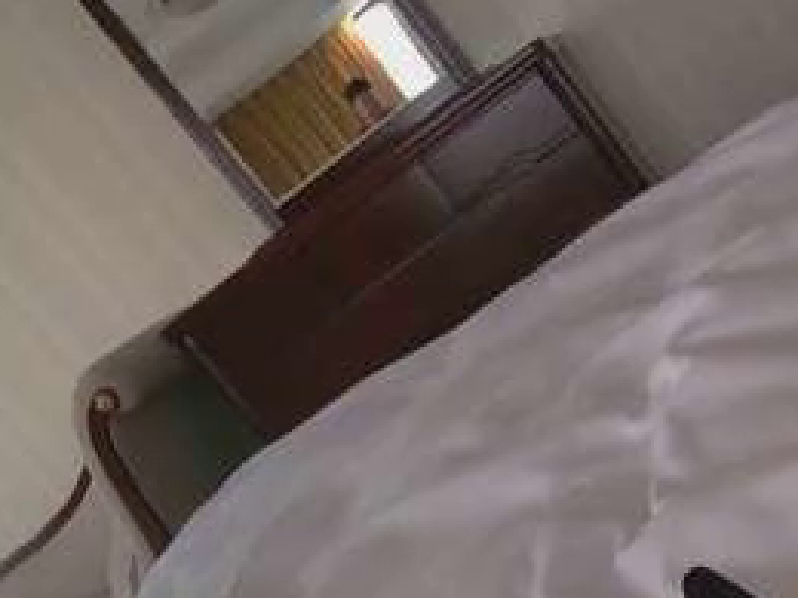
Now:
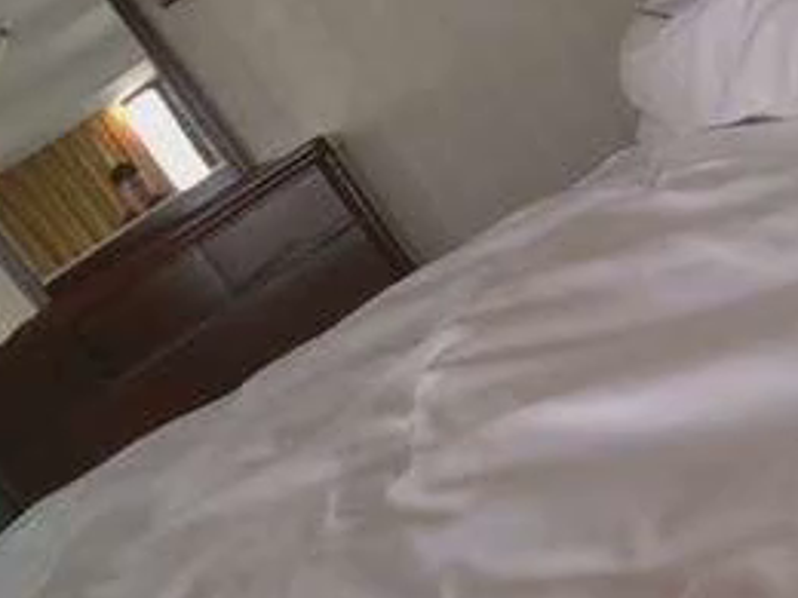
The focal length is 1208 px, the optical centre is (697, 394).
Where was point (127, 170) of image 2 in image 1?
[360, 85]
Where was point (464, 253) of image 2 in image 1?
[705, 167]
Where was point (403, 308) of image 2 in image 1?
[635, 240]
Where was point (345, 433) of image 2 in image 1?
[562, 432]
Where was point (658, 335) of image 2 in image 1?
out of view
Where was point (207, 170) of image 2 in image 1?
[431, 79]
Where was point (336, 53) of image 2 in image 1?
out of view
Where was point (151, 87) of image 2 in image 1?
out of view
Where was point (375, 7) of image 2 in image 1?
out of view
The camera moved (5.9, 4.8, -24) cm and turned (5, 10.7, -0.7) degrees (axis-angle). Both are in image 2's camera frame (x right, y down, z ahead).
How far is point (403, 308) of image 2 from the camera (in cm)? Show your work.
Match in image 1: (635, 240)
Lens distortion: small
Without the rotation = (635, 240) rotated by (-5, -10.7, 0.7) degrees = (406, 342)
Shift in y = 342 - 308 = 34 px
Pixels from centre = 342 - 394 = -52 px
Depth = (focal length * move down - pixels from centre * move ahead) / shift = (1208 * 4.8 - (-52) * (-24)) / 34 = (5798.4 - 1248) / 34 = 4550.4 / 34 = 133.8 cm
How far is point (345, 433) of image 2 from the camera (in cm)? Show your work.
Match in image 1: (562, 432)
Lens distortion: small
Without the rotation = (562, 432) rotated by (-5, -10.7, 0.7) degrees = (323, 539)
Shift in y = 539 - 433 = 106 px
Pixels from centre = 539 - 394 = 145 px
Depth = (focal length * move down - pixels from centre * move ahead) / shift = (1208 * 4.8 - 145 * (-24)) / 106 = (5798.4 - (-3480)) / 106 = 9278.4 / 106 = 87.5 cm
